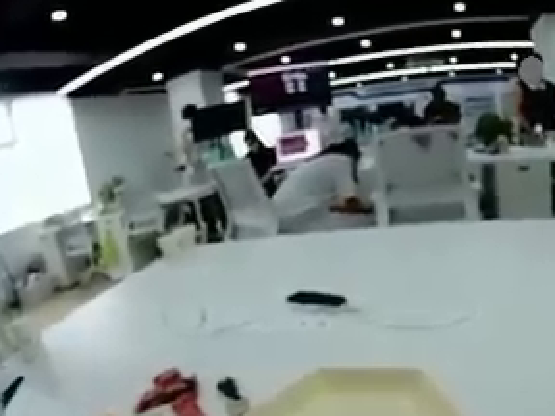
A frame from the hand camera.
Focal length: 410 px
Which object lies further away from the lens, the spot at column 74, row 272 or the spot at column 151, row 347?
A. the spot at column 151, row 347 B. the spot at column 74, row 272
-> B. the spot at column 74, row 272
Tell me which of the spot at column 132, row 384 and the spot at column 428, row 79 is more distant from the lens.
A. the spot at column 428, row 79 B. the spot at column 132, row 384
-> A. the spot at column 428, row 79
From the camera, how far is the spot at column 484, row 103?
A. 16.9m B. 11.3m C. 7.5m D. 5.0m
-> D. 5.0m
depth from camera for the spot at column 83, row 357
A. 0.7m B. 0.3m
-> A. 0.7m
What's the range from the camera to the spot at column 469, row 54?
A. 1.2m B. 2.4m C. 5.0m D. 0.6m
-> C. 5.0m
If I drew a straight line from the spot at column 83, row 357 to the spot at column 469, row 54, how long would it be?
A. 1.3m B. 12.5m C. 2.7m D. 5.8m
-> D. 5.8m
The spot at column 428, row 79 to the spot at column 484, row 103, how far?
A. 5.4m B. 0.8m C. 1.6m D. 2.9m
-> B. 0.8m
